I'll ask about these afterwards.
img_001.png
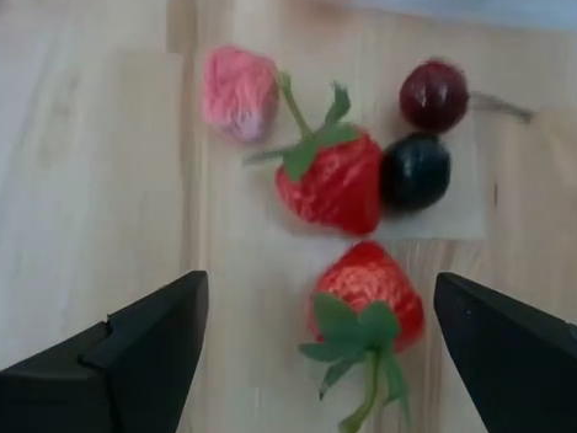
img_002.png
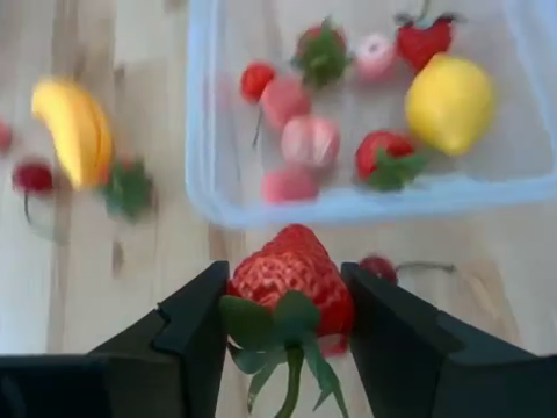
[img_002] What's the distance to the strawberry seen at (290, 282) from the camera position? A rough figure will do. approximately 87 mm
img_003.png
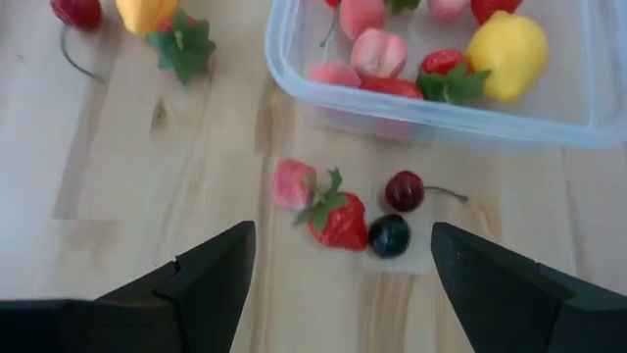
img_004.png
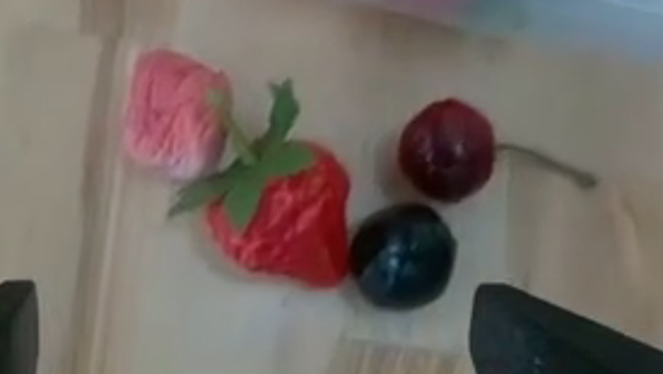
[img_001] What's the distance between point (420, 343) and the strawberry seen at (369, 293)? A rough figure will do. approximately 41 mm
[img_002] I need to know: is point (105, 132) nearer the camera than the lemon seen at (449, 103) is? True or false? false
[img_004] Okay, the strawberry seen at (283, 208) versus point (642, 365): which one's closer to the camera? point (642, 365)
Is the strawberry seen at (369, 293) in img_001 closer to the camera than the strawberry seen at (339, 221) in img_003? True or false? true
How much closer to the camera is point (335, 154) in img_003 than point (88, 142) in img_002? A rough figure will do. 37 mm
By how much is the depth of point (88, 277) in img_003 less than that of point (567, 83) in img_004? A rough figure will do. 42 mm
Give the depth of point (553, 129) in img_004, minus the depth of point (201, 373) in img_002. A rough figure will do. 144 mm
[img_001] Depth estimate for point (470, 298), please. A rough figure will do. approximately 89 mm
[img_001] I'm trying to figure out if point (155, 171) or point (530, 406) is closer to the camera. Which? point (530, 406)
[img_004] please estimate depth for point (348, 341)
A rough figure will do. approximately 187 mm
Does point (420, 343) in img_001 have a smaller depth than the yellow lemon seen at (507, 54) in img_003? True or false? true
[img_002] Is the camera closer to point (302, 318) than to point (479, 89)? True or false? true
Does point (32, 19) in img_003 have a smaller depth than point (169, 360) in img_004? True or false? false
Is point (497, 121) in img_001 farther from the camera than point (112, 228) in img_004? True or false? false
